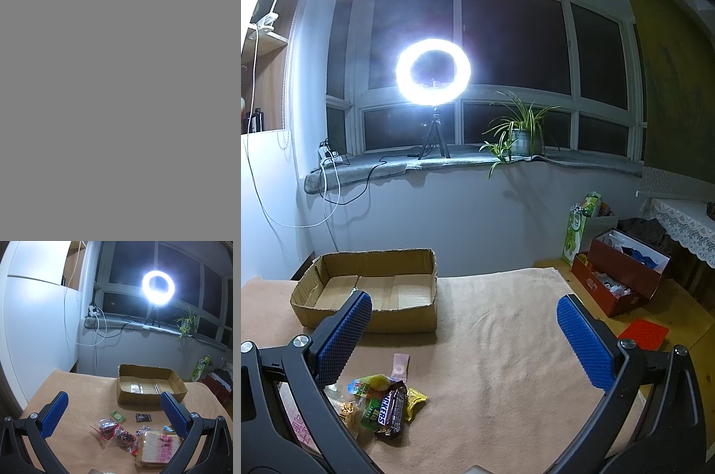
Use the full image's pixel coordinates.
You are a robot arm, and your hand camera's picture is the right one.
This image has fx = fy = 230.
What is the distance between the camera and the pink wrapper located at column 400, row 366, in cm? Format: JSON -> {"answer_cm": 26.3}
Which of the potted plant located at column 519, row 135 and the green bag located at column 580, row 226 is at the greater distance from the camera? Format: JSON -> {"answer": "green bag"}
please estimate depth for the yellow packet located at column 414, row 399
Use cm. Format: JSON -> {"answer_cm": 21.2}
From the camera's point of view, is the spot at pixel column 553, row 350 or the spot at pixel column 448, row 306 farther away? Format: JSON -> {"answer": "spot at pixel column 448, row 306"}
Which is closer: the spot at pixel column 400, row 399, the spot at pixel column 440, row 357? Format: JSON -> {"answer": "spot at pixel column 400, row 399"}
